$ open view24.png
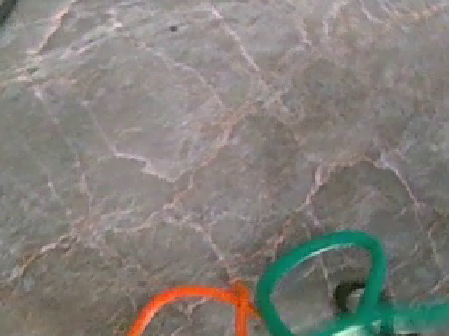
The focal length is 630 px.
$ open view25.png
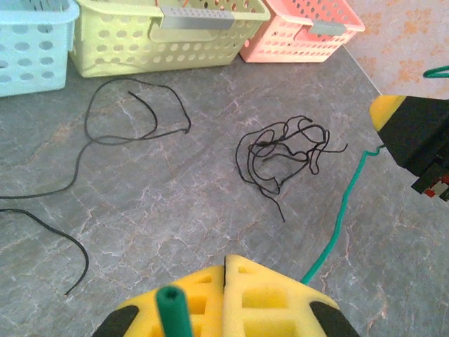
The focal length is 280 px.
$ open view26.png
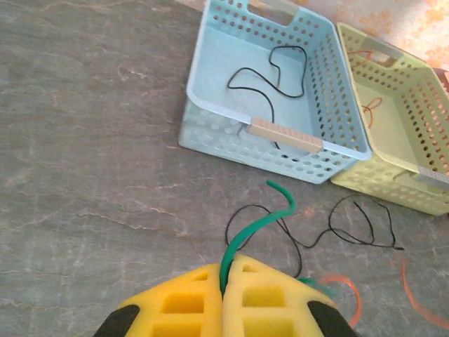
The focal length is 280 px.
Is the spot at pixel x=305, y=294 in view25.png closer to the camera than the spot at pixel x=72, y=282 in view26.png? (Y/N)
Y
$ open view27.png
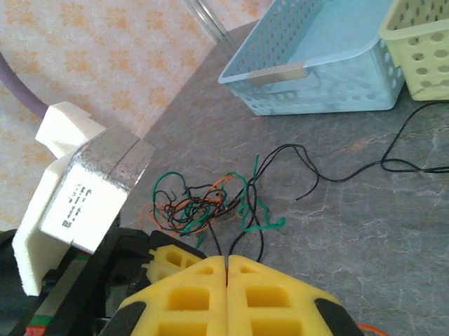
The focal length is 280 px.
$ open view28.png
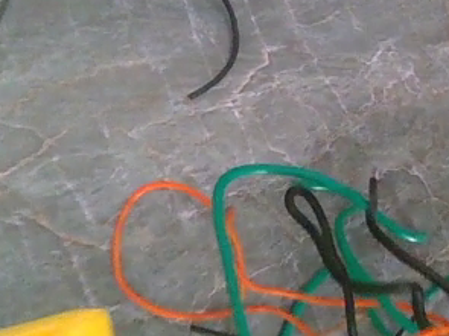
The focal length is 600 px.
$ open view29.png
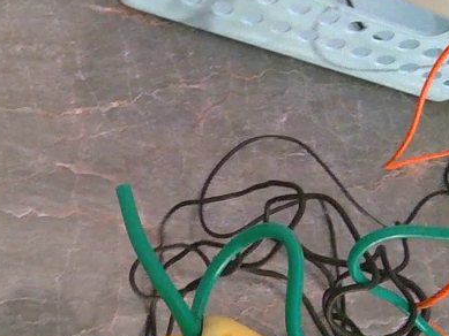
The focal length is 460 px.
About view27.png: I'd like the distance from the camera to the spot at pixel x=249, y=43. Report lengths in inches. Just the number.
15.5
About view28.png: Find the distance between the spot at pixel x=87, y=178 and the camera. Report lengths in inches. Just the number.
7.5
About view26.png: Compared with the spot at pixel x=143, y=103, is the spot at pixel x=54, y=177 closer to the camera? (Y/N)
Y
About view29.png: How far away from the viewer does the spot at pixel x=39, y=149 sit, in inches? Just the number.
6.9
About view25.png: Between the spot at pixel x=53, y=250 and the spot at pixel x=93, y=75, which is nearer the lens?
spot at pixel x=53, y=250
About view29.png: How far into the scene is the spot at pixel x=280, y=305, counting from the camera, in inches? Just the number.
7.7
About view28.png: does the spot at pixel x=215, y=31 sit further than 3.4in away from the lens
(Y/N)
Y
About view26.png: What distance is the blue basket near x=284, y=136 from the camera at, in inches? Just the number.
10.5
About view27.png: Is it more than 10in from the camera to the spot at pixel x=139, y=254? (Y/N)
N
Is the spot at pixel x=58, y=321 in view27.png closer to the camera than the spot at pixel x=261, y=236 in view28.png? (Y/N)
Y
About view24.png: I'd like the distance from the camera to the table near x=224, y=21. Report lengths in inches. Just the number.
4.8
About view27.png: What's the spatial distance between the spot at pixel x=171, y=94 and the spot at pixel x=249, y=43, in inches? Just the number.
15.7
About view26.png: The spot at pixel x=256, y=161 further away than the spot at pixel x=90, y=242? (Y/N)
Y
